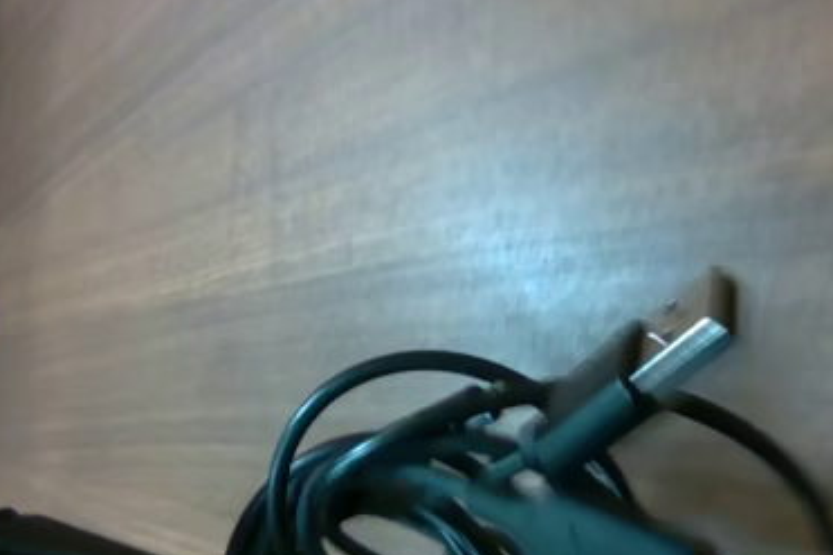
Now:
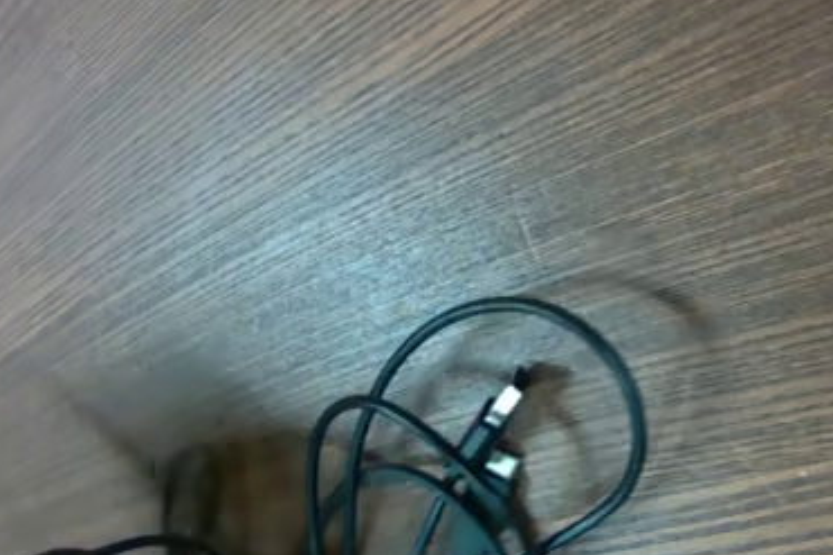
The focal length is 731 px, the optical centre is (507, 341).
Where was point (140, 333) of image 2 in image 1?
[453, 306]
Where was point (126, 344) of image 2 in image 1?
[436, 311]
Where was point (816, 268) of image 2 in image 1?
out of view
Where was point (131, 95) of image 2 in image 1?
[533, 96]
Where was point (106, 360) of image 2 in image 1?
[410, 317]
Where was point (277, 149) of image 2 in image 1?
[666, 191]
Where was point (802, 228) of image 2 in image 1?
out of view
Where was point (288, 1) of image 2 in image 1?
[735, 62]
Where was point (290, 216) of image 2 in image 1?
[655, 257]
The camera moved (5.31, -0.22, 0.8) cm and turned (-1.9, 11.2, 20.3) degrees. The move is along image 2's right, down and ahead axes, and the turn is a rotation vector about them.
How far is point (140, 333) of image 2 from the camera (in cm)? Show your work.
Same point in image 1: (453, 306)
Lens distortion: small
With the camera's turn undone = (453, 306) rotated by (1.9, -11.2, -20.3) degrees = (294, 328)
Disparity in x = 294 − 140 = 154 px
Pixels from centre = 294 − 507 = -213 px
Depth = (focal length × move right − pixels from centre × move ahead) ÷ disparity = (731 × 5.31 − (-213) × 0.8) ÷ 154 = (3881.61 − (-170.4)) ÷ 154 = 4052.01 ÷ 154 = 26.3 cm
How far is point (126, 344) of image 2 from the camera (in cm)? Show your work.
Same point in image 1: (436, 311)
Lens distortion: small
With the camera's turn undone = (436, 311) rotated by (1.9, -11.2, -20.3) degrees = (279, 339)
Disparity in x = 279 − 126 = 153 px
Pixels from centre = 279 − 507 = -228 px
Depth = (focal length × move right − pixels from centre × move ahead) ÷ disparity = (731 × 5.31 − (-228) × 0.8) ÷ 153 = (3881.61 − (-182.4)) ÷ 153 = 4064.01 ÷ 153 = 26.6 cm
